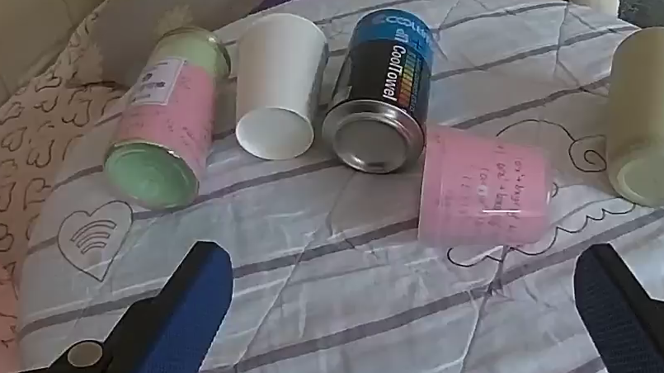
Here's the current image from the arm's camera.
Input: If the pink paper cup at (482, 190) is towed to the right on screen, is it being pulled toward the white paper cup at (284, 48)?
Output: No
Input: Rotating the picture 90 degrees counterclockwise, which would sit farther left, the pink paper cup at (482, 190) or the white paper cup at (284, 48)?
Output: The white paper cup
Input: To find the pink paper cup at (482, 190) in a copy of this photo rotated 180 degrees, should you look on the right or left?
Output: Left
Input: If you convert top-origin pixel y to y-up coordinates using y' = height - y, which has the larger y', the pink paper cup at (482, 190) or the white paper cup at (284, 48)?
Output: The white paper cup
